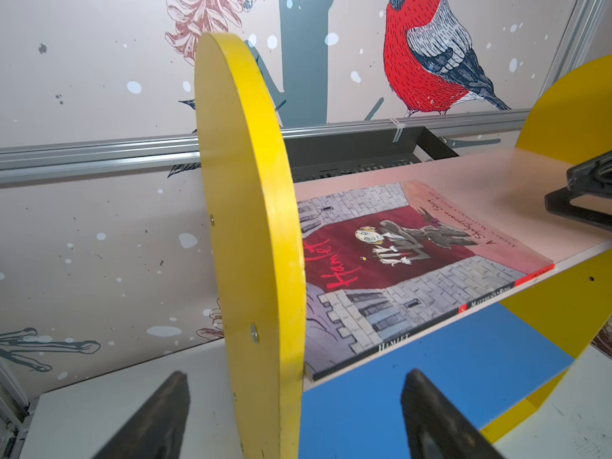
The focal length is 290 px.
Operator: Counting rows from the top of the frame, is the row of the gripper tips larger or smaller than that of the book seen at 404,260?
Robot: The row number is larger for the gripper tips.
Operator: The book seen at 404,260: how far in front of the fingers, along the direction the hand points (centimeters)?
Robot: I'd say 10.2 cm.
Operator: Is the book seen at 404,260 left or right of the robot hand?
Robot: Hmm, right.
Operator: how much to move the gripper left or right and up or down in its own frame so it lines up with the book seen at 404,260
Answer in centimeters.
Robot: Shift 7.8 cm right and 2.4 cm down.
